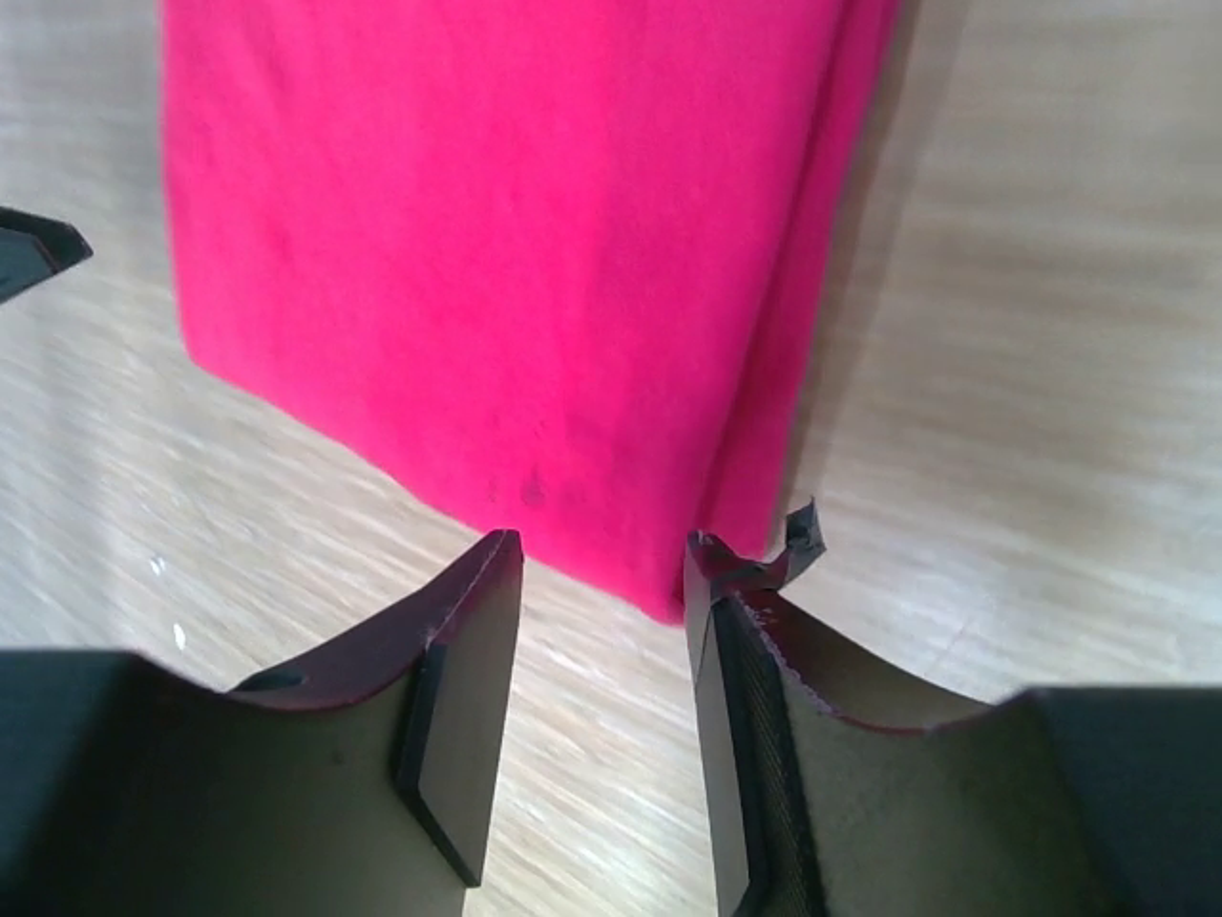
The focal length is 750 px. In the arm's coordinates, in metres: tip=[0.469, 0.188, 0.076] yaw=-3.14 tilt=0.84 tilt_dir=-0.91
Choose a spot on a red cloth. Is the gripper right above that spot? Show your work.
Red cloth: at (506, 243)
Going straight down, the gripper lands at: (676, 509)
Error right in the image ≈ -0.051 m
Error up in the image ≈ 0.060 m
Image right, in the arm's axes = (cos(yaw), sin(yaw)) = (cos(-3.14), sin(-3.14)) = (-1.000, -0.002)
Image up, in the arm's axes = (-sin(yaw), cos(yaw)) = (0.002, -1.000)
Move = error right × image right + error up × image up = -0.051 × (-1.000, -0.002) + 0.060 × (0.002, -1.000) = (0.051, -0.060) m
Goal = tip + move = (0.469, 0.188) + (0.051, -0.060) = (0.520, 0.128) m
Length of the move = √(0.051² + (-0.060)²) = 0.079 m
Lined up (within 0.02 m)? 0.079 ≥ 0.02, so no
